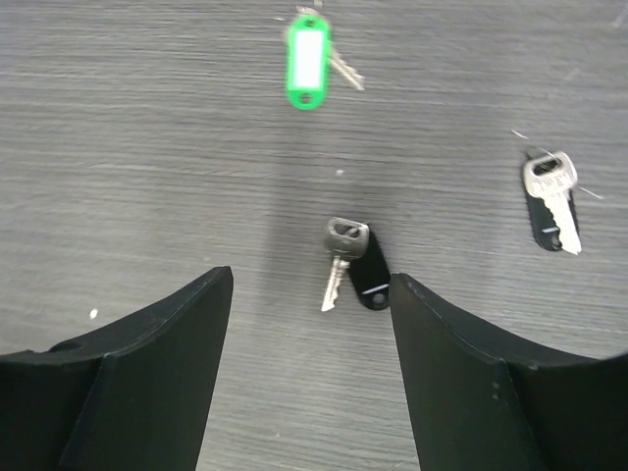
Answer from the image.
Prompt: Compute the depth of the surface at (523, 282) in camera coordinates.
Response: The surface at (523, 282) sits about 20.2 cm away.

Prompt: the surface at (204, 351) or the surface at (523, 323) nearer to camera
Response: The surface at (204, 351), I think.

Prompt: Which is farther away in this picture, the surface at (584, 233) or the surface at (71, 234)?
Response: The surface at (71, 234) is more distant.

